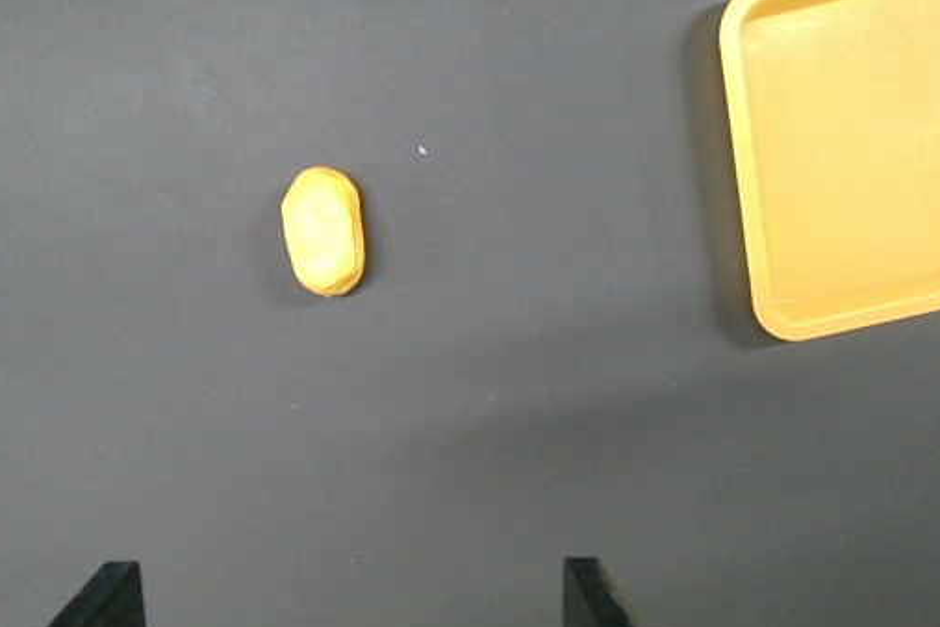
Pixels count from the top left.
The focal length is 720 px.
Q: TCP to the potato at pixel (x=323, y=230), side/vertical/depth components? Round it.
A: Estimate: 0.04 meters to the left, 0.10 meters up and 0.35 meters forward.
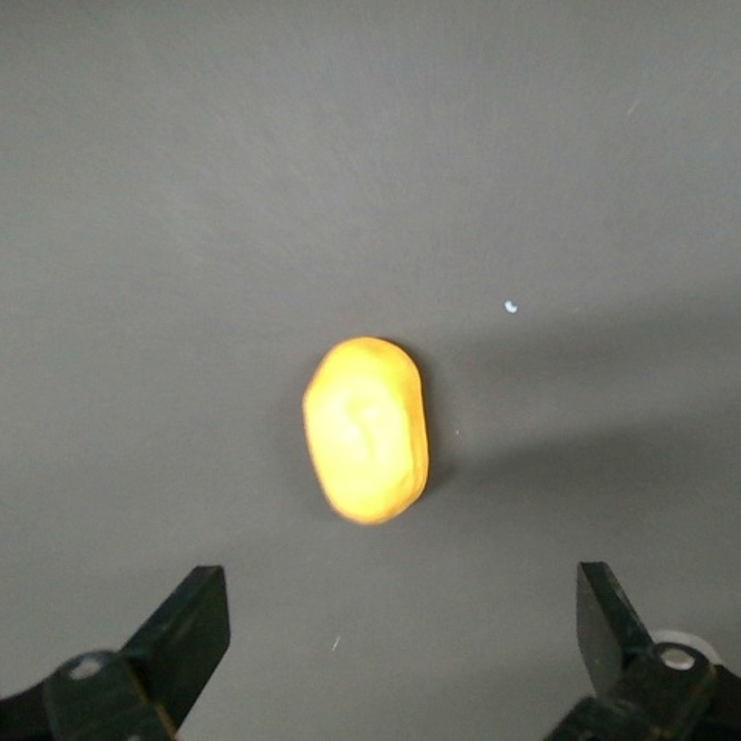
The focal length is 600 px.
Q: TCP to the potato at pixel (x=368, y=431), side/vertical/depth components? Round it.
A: Estimate: 0.02 meters to the left, 0.03 meters up and 0.11 meters forward.
